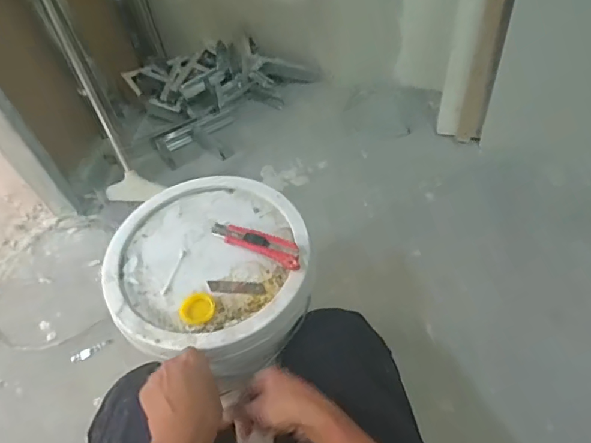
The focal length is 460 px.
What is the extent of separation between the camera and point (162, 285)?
2.154ft

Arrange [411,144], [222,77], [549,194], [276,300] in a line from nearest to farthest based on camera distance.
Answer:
[276,300], [549,194], [411,144], [222,77]

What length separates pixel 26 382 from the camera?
954 millimetres

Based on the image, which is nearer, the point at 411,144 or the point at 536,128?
the point at 536,128

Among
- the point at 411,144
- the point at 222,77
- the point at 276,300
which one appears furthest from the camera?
the point at 222,77

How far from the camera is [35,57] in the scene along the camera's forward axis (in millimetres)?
1159

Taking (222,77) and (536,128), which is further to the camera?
(222,77)

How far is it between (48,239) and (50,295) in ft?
0.514

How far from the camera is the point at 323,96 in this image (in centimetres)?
141.4

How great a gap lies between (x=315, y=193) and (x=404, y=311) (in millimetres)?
388

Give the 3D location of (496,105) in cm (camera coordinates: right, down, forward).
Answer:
(52.3, -30.0, 115.4)

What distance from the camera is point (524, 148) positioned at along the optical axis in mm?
1132

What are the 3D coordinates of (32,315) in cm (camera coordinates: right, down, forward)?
(-55.5, 20.1, 104.1)

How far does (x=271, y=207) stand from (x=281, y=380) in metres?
0.283

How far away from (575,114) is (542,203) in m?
0.226

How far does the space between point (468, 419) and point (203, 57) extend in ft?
3.898

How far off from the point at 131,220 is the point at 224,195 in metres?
0.140

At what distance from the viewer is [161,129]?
52.97 inches

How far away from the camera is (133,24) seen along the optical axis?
1.371m

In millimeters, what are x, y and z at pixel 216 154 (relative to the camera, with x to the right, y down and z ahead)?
(-206, -178, 1256)

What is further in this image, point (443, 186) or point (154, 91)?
point (154, 91)

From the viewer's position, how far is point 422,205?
1.169 m

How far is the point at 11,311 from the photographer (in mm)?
1054
